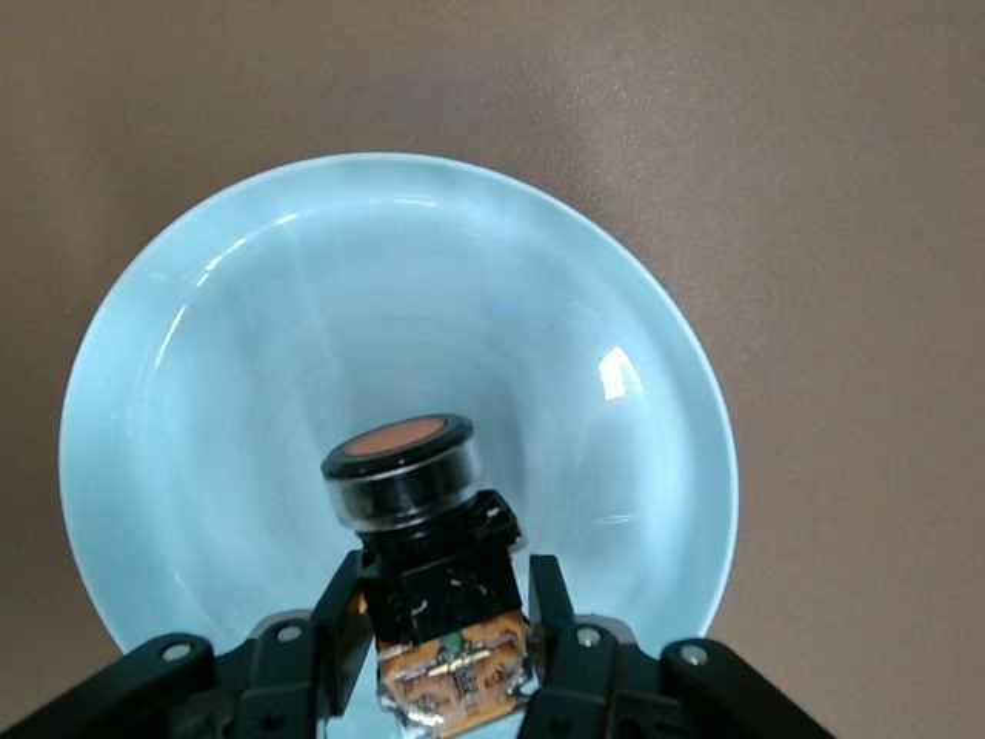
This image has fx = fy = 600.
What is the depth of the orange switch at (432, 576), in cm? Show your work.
Physical size ≈ 3.4 cm
Edges: (362, 594), (510, 558)
Size in the image = √((510 - 362)² + (594 - 558)²) = 152 px
Depth = focal length · physical size / size in the image = 600 · 3.4 / 152 = 13.4 cm
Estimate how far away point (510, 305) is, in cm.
15.9
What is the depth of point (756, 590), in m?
0.177
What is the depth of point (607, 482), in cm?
16.7
